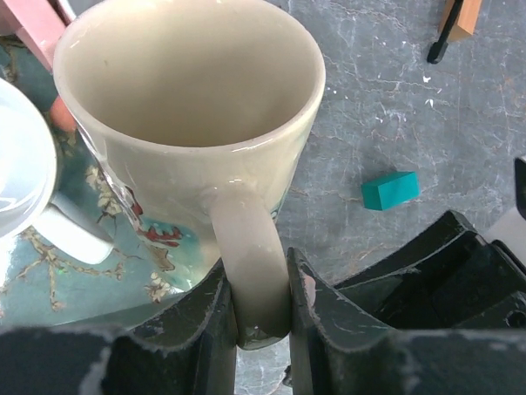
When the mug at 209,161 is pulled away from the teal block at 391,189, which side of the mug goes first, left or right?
left
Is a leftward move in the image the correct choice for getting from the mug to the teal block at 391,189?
no
